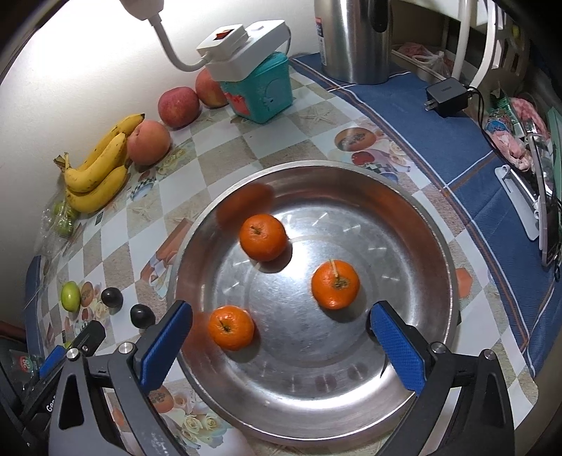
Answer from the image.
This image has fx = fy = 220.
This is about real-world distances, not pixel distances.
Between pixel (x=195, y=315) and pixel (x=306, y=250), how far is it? About 116 mm.
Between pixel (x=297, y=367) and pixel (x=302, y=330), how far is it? About 32 mm.
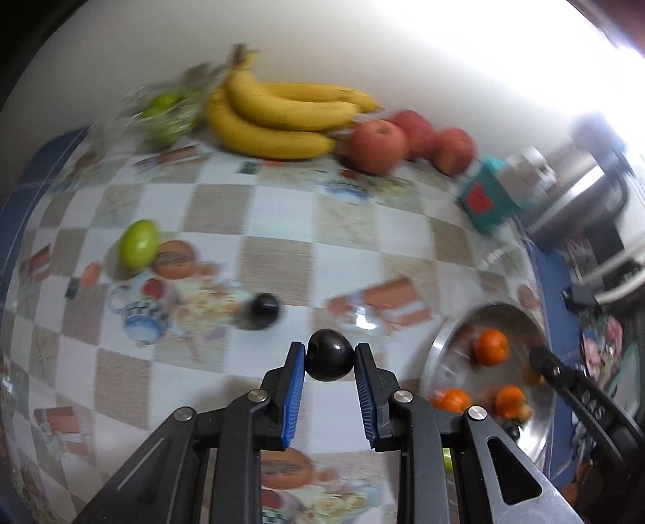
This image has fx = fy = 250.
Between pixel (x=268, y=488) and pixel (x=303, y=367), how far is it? About 134 mm.
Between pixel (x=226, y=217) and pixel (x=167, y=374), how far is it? About 154 mm.
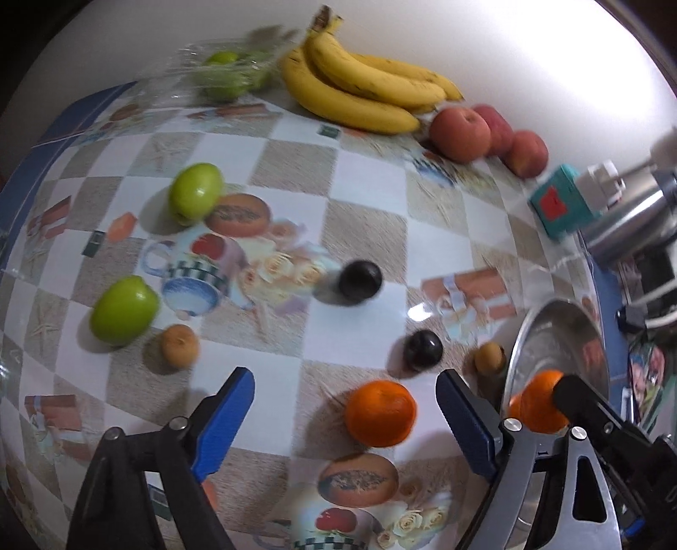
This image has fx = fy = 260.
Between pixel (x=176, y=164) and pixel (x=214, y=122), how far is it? About 70 mm.
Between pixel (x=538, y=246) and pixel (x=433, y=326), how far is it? About 206 mm.
